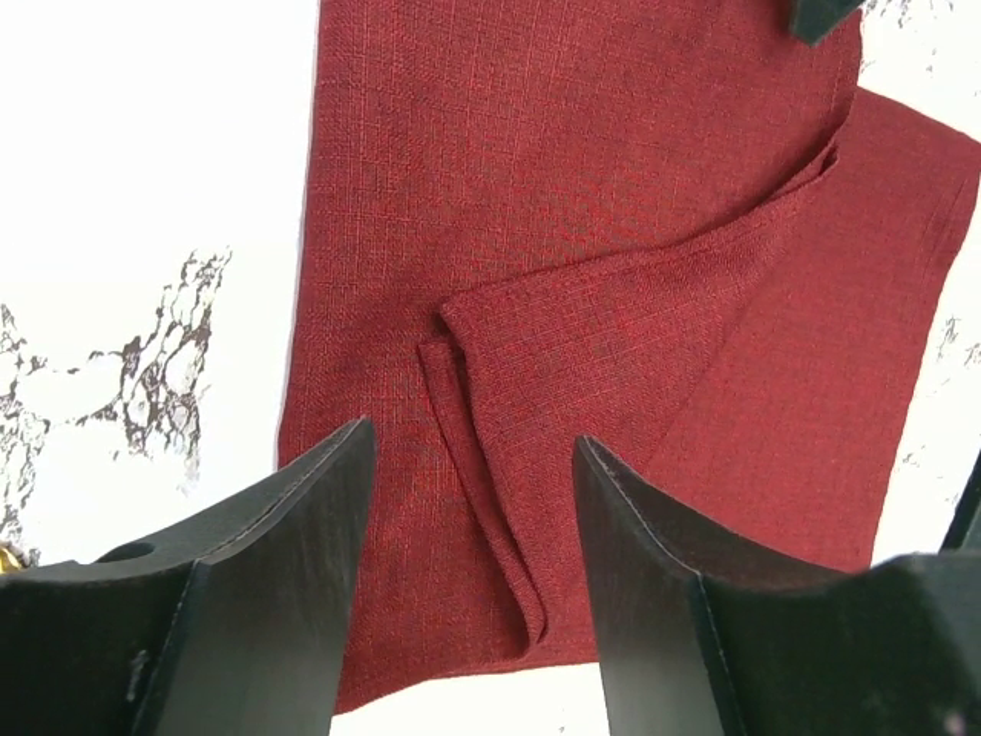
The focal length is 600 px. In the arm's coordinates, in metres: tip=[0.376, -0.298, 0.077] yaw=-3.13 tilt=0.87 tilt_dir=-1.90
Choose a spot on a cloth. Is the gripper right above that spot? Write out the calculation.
Cloth: at (632, 223)
Where the gripper would land: (417, 421)
Offset right in the picture: about 0.083 m
Offset up in the picture: about 0.070 m
Picture right, in the arm's axes = (cos(yaw), sin(yaw)) = (cos(-3.13), sin(-3.13)) = (-1.000, -0.012)
Picture up, in the arm's axes = (-sin(yaw), cos(yaw)) = (0.012, -1.000)
Move = offset right * picture right + offset up * picture up = 0.083 * (-1.000, -0.012) + 0.070 * (0.012, -1.000) = (-0.082, -0.071) m
New position = tip + move = (0.376, -0.298) + (-0.082, -0.071) = (0.294, -0.369) m
Distance to move = sqrt((-0.082)^2 + (-0.071)^2) = 0.108 m
Lined up (within 0.02 m)? 0.108 >= 0.02, so no
